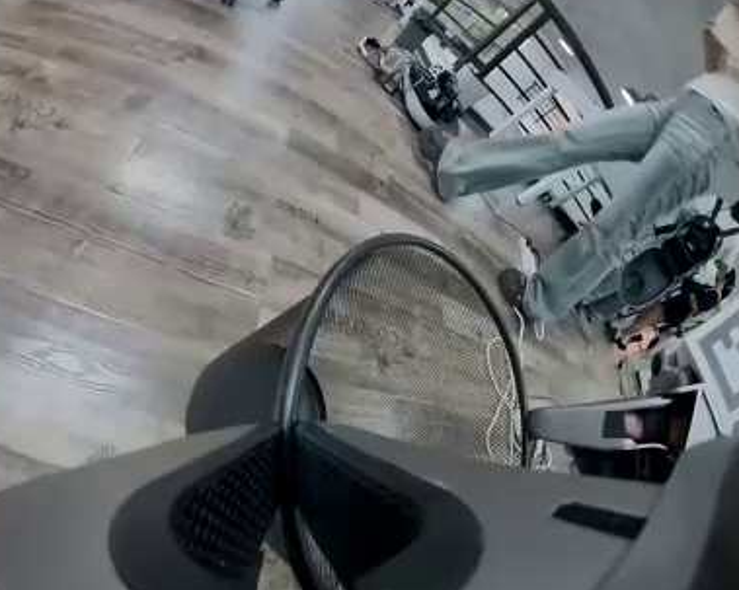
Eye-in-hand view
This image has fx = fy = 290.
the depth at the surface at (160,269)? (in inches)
13.9
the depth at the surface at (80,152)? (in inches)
11.9
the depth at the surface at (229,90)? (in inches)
22.8
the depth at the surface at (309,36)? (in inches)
39.6
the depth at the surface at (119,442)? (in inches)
9.9
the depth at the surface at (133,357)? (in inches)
11.6
